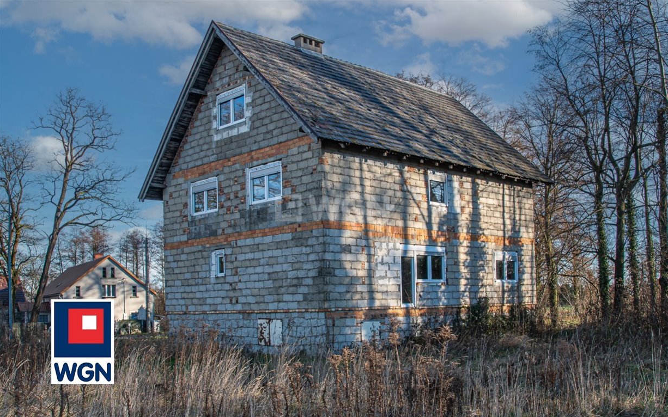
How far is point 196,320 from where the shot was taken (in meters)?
22.0

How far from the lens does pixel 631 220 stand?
22.4m

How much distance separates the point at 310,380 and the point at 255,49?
15368mm

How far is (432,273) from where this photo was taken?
20.8 m

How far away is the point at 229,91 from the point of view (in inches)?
848

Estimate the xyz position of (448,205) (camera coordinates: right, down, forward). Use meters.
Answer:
(3.69, -0.10, 21.66)

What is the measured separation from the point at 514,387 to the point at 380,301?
33.6ft

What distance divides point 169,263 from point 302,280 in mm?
6878

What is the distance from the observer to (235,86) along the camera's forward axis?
21.3 m

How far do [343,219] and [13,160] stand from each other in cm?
2888

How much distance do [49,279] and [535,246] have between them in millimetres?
61401

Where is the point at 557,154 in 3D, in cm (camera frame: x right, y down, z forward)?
(931, -224, 2794)

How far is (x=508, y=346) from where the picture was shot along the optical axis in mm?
17971

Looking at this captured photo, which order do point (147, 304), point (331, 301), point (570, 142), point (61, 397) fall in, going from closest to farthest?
point (61, 397), point (331, 301), point (570, 142), point (147, 304)

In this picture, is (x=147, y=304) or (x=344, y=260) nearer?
(x=344, y=260)

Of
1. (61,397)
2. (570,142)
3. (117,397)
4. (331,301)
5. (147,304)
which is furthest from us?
(147,304)

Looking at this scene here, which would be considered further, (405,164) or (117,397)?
(405,164)

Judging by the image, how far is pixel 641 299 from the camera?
1722 centimetres

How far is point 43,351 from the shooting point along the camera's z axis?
520 inches

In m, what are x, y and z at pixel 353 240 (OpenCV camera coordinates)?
(0.55, 0.90, 18.59)

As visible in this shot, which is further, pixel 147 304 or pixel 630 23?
pixel 147 304

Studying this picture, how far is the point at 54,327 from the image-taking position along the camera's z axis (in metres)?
5.42

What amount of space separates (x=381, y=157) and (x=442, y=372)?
12.4 metres
